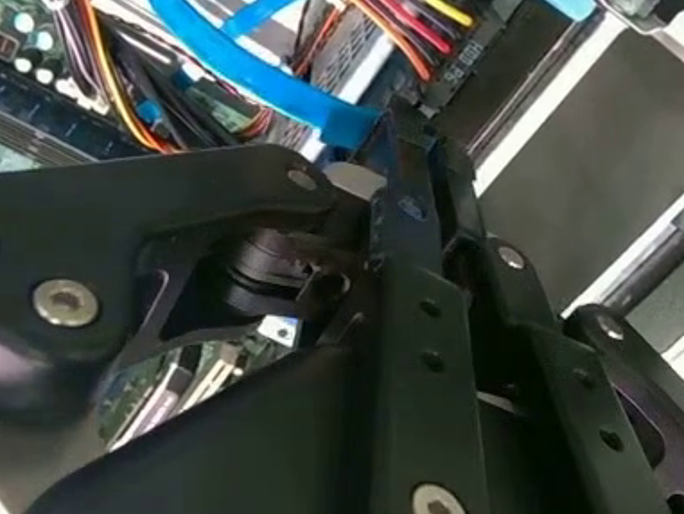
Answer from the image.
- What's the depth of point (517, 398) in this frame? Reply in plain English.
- Estimated at 3.9 inches.
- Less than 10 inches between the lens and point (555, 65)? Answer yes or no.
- Yes
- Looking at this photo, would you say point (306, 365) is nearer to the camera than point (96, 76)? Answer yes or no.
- Yes
